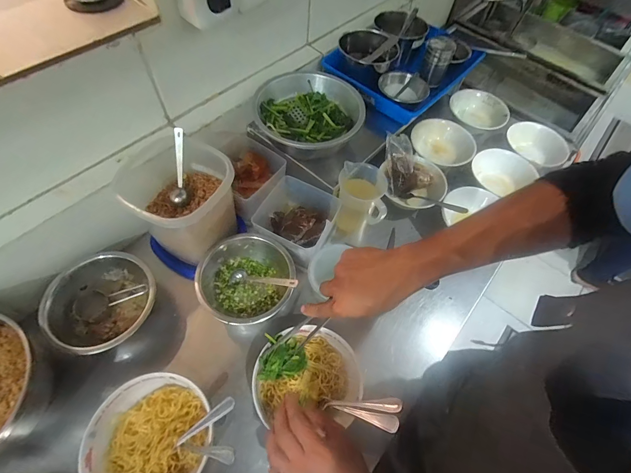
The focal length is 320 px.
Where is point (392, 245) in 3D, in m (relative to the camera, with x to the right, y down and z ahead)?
(0.171, 0.020, 0.720)

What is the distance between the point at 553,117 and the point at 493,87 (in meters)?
0.231

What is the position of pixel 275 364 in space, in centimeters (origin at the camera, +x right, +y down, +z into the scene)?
(-6.1, 19.7, 49.8)

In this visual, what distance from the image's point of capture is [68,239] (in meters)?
0.556

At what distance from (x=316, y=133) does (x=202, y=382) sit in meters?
0.513

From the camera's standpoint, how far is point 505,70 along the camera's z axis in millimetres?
1171

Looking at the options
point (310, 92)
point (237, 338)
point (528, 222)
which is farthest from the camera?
point (310, 92)

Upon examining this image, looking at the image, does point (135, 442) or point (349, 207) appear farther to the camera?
point (349, 207)

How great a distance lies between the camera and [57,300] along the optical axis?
572 mm

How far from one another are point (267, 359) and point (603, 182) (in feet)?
1.613

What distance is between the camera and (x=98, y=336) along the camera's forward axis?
551 mm

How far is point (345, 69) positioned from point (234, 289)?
1.908ft

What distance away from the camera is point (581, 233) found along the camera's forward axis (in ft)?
1.314

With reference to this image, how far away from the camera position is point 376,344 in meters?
0.604

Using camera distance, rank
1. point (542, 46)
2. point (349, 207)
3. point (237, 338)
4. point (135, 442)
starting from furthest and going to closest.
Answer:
point (542, 46) → point (349, 207) → point (237, 338) → point (135, 442)

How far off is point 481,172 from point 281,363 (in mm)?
664

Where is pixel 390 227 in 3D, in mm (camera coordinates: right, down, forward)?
(170, -21, 733)

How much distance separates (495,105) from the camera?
0.916m

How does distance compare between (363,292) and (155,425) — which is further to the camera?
(155,425)

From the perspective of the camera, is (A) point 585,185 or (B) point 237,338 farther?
(B) point 237,338

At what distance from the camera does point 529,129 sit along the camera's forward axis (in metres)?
0.868

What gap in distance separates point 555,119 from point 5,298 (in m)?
1.546

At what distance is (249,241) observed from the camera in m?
0.621
